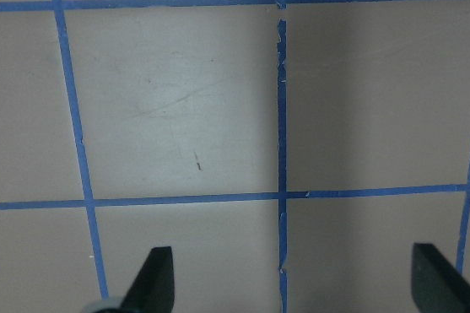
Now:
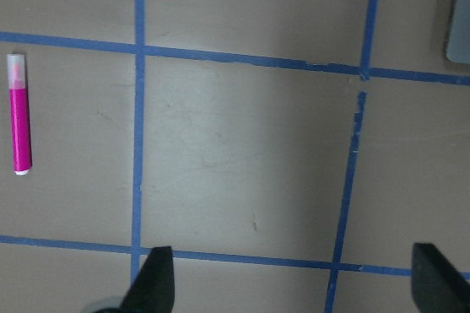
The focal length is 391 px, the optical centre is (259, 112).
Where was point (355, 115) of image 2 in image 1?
[278, 44]
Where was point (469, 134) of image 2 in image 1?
[393, 50]
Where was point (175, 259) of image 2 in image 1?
[130, 207]
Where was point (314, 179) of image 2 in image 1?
[249, 113]
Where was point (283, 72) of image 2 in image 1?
[200, 11]
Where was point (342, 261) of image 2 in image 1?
[288, 189]
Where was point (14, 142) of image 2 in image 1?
out of view
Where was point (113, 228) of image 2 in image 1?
[65, 184]
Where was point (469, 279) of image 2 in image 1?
[415, 194]
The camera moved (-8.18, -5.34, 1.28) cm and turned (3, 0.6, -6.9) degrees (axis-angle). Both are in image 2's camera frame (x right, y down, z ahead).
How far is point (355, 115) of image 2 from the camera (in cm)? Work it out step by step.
Same point in image 1: (278, 44)
Lens distortion: small
With the camera's turn undone = (278, 44) rotated by (-3, -0.6, 6.9) degrees = (281, 67)
Shift in x = 281 - 355 = -74 px
Pixels from centre = 281 - 259 = 22 px
Depth = (focal length · move right - pixels from centre · move ahead) / shift = (391 · (-8.18) - 22 · 1.28) / (-74) = (-3198.38 - 28.16) / (-74) = -3226.54 / (-74) = 43.6 cm
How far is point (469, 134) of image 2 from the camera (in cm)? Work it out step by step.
Same point in image 1: (393, 50)
Lens distortion: small
With the camera's turn undone = (393, 50) rotated by (-3, -0.6, 6.9) degrees = (393, 87)
Shift in x = 393 - 469 = -76 px
Pixels from centre = 393 - 259 = 134 px
Depth = (focal length · move right - pixels from centre · move ahead) / shift = (391 · (-8.18) - 134 · 1.28) / (-76) = (-3198.38 - 171.52) / (-76) = -3369.9 / (-76) = 44.3 cm
